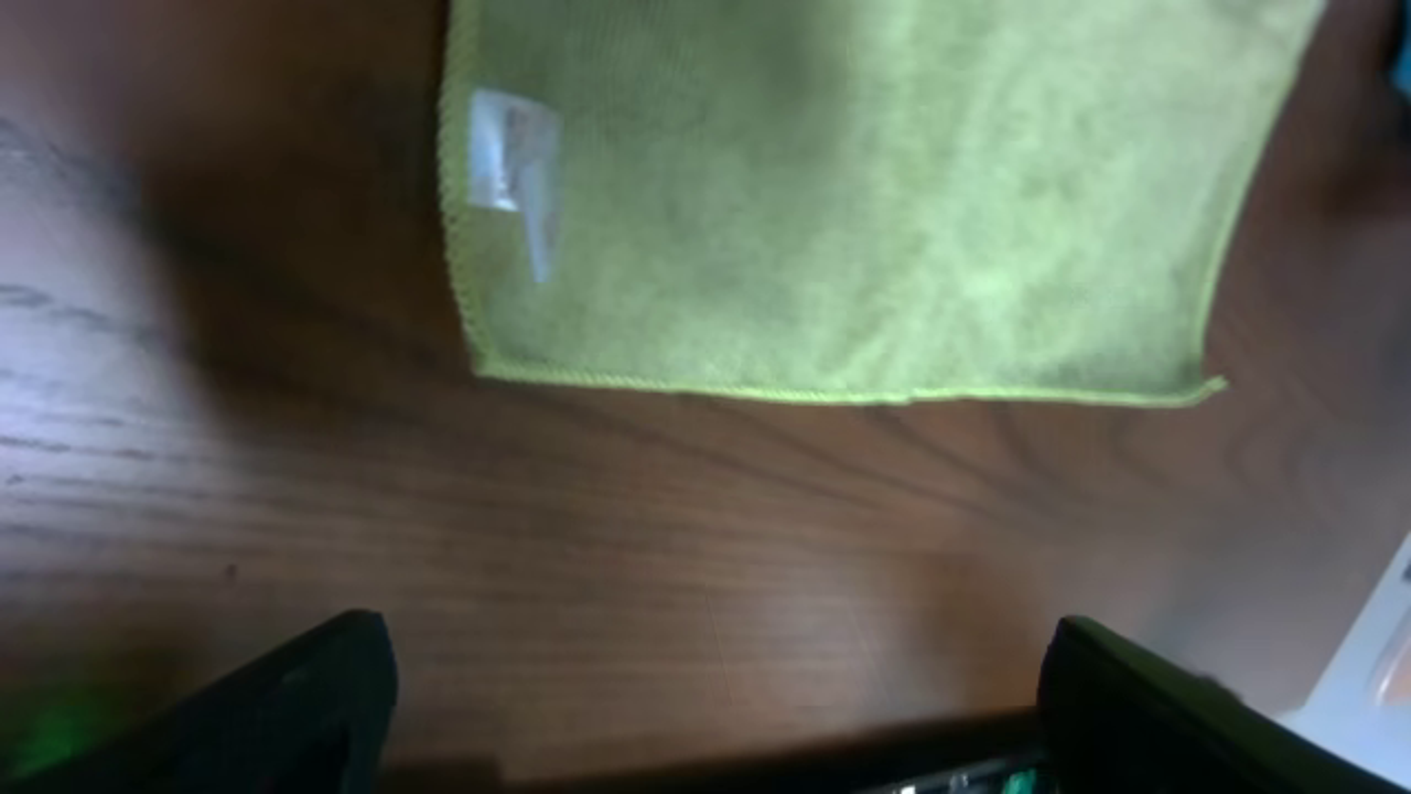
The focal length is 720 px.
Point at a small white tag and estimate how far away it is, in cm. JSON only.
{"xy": [516, 129], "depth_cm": 14.0}
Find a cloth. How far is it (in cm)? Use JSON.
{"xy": [905, 190], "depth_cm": 20.0}
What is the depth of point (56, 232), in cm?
11.0
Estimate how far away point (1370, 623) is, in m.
0.842
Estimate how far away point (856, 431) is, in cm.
22.7
